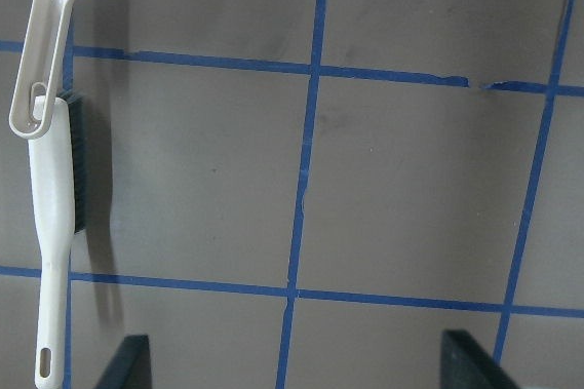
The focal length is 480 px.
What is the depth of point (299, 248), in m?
0.51
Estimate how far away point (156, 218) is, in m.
0.51
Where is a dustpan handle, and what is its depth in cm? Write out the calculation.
Location: (40, 70)
Endpoints: (20, 60), (61, 67)
Apparent span = √((61 - 20)² + (67 - 60)²) = 42 px
True span ≈ 3.3 cm
Distance = focal length × true span / apparent span = 480 × 3.3 / 42 = 37.7 cm
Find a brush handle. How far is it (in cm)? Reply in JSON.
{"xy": [51, 162], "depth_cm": 43.8}
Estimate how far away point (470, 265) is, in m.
0.52
